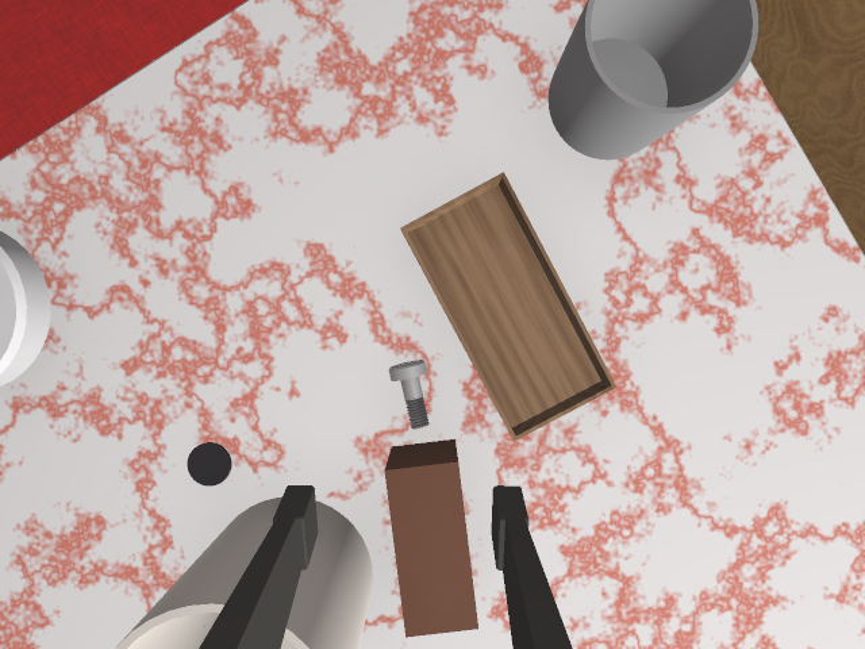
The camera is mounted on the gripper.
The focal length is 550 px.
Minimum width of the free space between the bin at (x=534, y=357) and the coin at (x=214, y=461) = 5.4 inches
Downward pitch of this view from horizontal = 87 degrees
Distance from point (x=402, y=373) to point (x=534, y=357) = 2.8 inches
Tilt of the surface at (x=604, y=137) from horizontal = 89 degrees
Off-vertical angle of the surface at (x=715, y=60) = 1 degree
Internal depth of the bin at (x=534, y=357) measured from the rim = 0.7 inches
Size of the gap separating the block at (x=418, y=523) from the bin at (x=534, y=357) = 1.1 inches
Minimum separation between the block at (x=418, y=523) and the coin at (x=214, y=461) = 3.4 inches
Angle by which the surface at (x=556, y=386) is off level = 0 degrees
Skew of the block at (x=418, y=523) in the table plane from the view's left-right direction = 83 degrees
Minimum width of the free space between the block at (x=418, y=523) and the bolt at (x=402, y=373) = 0.4 inches
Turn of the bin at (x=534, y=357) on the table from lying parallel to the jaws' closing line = 62 degrees
